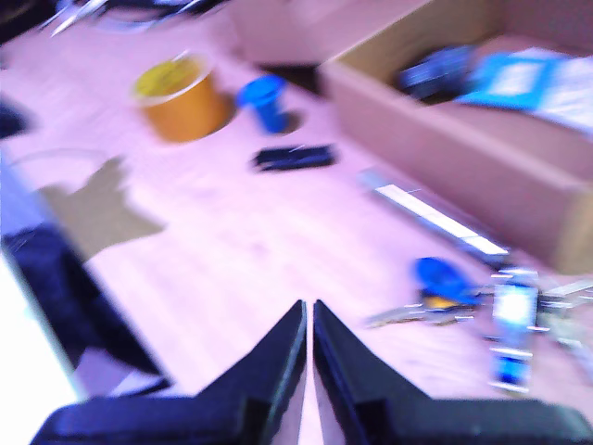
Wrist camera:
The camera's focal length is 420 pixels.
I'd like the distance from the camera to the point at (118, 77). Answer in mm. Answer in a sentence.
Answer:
Measured from the camera, the point at (118, 77) is 556 mm away.
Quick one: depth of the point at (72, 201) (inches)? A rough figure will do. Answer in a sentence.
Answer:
The point at (72, 201) lies at roughly 16 in from the camera.
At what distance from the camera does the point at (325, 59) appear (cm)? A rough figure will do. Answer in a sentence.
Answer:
In camera coordinates, the point at (325, 59) has a depth of 32 cm.
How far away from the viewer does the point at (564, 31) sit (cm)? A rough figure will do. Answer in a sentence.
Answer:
The camera sees the point at (564, 31) at a depth of 35 cm.
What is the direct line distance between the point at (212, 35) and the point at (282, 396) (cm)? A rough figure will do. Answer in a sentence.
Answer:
The point at (212, 35) and the point at (282, 396) are 58 cm apart.
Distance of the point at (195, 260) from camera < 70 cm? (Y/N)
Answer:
Y
